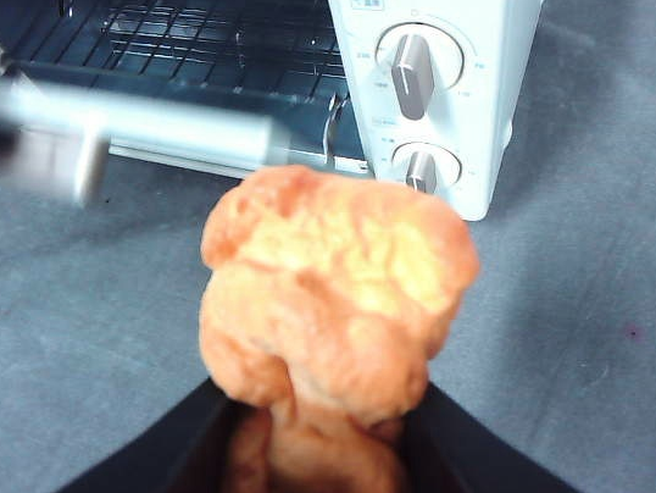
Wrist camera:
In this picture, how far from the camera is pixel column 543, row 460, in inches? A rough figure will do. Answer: Looks like 11 inches.
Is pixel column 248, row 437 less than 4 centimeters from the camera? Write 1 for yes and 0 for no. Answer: 0
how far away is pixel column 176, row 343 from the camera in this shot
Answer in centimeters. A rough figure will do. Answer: Roughly 36 centimeters from the viewpoint.
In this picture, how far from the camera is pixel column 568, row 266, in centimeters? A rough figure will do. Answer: That's 34 centimeters.
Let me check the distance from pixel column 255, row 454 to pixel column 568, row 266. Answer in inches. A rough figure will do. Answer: Roughly 11 inches in a straight line.
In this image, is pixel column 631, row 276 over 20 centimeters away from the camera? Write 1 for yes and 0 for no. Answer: 1
